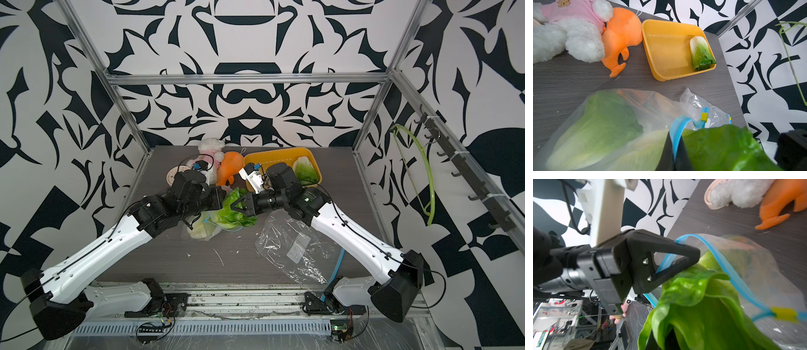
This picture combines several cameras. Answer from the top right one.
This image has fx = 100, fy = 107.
**Question:** What's the depth to the orange plush seen at [622, 34]? A rough figure will do.
**Answer:** 304 mm

**Question:** Give me the range from the camera to the spot at [766, 15]. A rough figure will do.
**Answer:** 523 mm

**Question:** Work out whether the spot at [777, 34] or the spot at [754, 113] is the more distant one.
**Answer:** the spot at [754, 113]

**Question:** The spot at [561, 114] is how far from the camera? A rough figure will do.
**Answer:** 246 mm

**Question:** whether the spot at [675, 131] is farther from the viewer than the spot at [727, 97]
**Answer:** nope

**Question:** Depth of the spot at [727, 73] from the viewer? A rough figure will do.
**Answer:** 648 mm

**Question:** Kindly provide the distance between the spot at [727, 73] and the orange plush seen at [622, 34]. A rough figure will do.
**Answer:** 640 mm

